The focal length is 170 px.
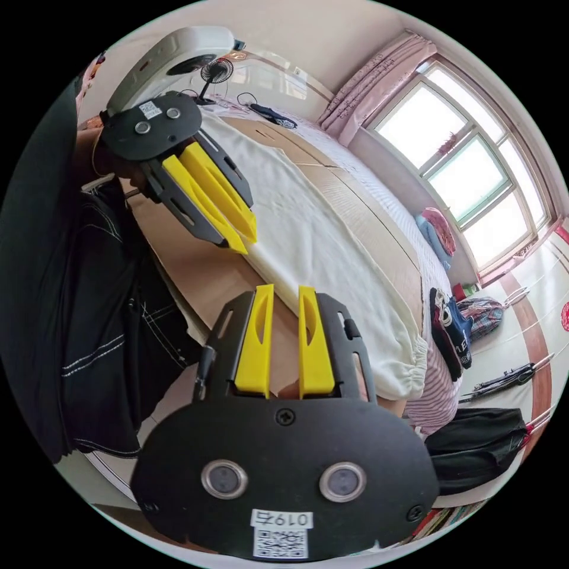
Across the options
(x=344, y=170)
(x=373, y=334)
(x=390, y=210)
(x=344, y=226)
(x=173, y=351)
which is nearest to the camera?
(x=173, y=351)

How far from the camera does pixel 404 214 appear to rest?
180.3 cm

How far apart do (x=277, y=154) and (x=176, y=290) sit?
0.642 meters

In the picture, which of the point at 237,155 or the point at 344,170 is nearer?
the point at 237,155

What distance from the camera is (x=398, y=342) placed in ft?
1.358

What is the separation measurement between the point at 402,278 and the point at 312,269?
578 mm

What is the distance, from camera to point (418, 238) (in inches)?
62.98

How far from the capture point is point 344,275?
41.4 cm

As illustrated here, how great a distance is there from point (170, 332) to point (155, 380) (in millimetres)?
97

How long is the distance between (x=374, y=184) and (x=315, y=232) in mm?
2025

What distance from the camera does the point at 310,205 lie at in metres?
0.484

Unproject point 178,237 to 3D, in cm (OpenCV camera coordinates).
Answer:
(-19.7, -9.6, 26.0)

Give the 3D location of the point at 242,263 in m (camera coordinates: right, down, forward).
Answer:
(-0.081, -0.050, 0.305)

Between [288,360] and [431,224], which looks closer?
[288,360]

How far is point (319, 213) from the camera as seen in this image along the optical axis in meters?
0.486

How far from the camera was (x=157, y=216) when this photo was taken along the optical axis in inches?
9.99

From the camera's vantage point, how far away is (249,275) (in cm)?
30.3

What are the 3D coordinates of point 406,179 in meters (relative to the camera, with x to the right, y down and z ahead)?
(2.157, -1.986, 2.158)

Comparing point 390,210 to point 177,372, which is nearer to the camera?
point 177,372

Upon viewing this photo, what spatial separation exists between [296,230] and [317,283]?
0.471 ft

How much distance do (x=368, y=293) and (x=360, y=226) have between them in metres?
0.388

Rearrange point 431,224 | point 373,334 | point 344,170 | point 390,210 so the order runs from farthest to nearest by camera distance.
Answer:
point 431,224 → point 390,210 → point 344,170 → point 373,334

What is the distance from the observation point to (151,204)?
25.5 cm
